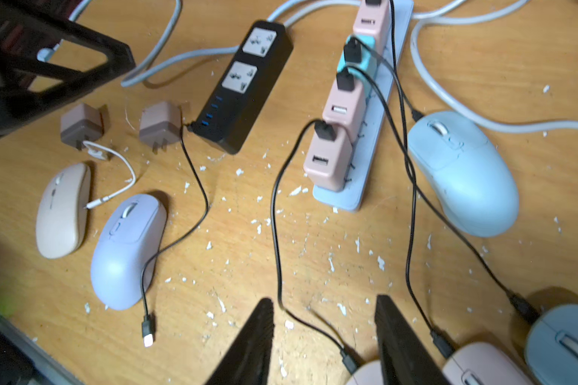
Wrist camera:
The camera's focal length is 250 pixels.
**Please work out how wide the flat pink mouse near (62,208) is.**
Maybe 58 mm.

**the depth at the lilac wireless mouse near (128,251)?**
Approximately 252 mm.

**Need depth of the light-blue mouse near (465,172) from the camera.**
Looks like 202 mm.

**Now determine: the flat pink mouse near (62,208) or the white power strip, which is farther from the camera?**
The more distant is the flat pink mouse.

